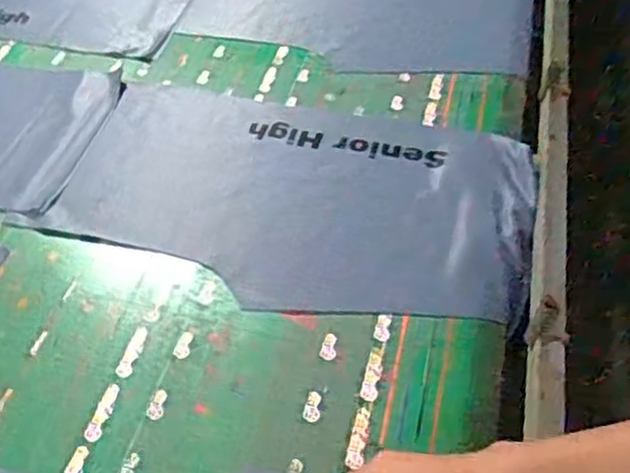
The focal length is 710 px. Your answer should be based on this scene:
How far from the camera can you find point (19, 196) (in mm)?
938

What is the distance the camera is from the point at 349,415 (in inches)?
28.06

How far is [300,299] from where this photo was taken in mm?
814

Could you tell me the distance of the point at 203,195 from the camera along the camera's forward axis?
3.065 ft

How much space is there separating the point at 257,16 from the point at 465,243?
2.260ft

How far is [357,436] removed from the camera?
2.285 ft

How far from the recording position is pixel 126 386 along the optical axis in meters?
0.728

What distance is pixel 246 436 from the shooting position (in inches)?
27.10

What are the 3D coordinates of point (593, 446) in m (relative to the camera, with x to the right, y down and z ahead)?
(0.209, 0.159, 0.553)

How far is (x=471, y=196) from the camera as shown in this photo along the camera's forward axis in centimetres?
94.4

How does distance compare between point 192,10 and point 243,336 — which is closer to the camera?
point 243,336

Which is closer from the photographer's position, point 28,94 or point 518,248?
point 518,248

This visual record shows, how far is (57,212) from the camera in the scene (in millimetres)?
901

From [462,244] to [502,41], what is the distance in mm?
700

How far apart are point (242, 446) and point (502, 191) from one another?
1.605ft

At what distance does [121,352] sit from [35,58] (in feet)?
2.097

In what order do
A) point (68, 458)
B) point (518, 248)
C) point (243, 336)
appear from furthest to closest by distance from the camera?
point (518, 248), point (243, 336), point (68, 458)

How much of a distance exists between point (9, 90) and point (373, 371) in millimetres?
744

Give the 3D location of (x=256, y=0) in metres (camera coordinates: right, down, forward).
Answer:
(-0.111, -0.444, 1.358)

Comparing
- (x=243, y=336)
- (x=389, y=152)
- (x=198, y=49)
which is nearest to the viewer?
(x=243, y=336)

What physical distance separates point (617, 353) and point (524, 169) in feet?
1.025

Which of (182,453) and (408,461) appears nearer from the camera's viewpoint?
(408,461)

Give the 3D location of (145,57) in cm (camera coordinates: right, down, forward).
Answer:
(-28.6, -30.1, 119.8)
